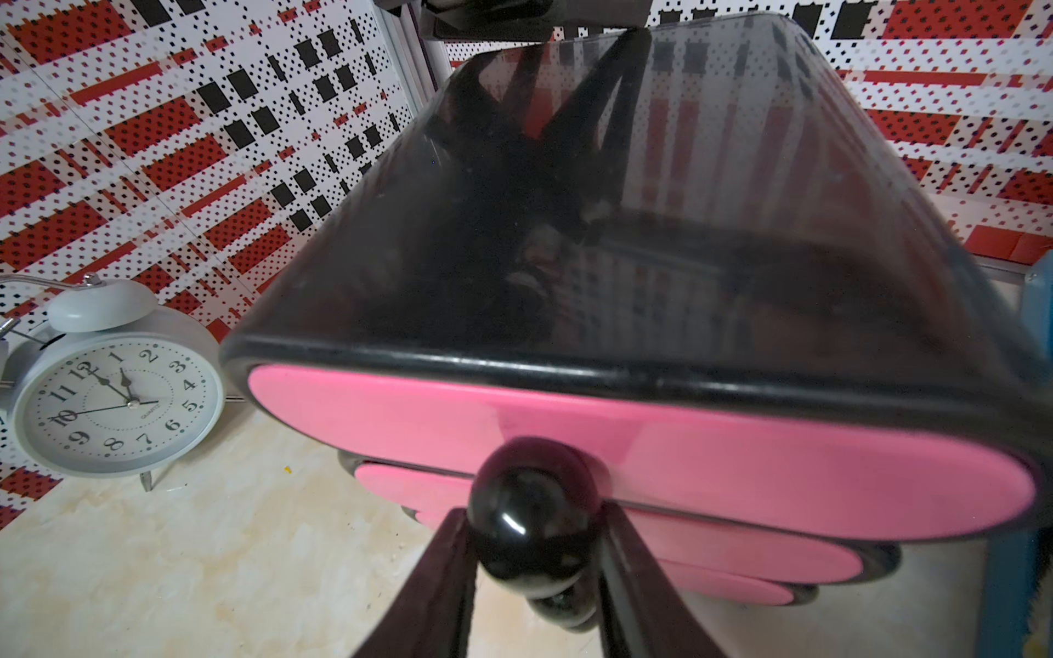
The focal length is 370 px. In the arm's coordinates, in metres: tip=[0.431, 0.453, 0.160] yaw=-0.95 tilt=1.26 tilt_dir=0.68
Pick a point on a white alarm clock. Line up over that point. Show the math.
White alarm clock: at (114, 393)
Where the gripper would land: (532, 533)
Gap right in the picture ≈ -0.309 m
Gap up in the picture ≈ 0.119 m
Picture right, in the arm's axes = (cos(yaw), sin(yaw)) = (cos(-0.95), sin(-0.95)) = (0.582, -0.813)
Picture up, in the arm's axes = (-sin(yaw), cos(yaw)) = (0.813, 0.582)
Move = gap right × picture right + gap up × picture up = -0.309 × (0.582, -0.813) + 0.119 × (0.813, 0.582) = (-0.083, 0.320) m
Target = tip + move = (0.431, 0.453) + (-0.083, 0.320) = (0.348, 0.773) m
Distance to move = √((-0.083)² + 0.320²) = 0.331 m
Lined up already (within 0.02 m)? 0.331 ≥ 0.02, so no
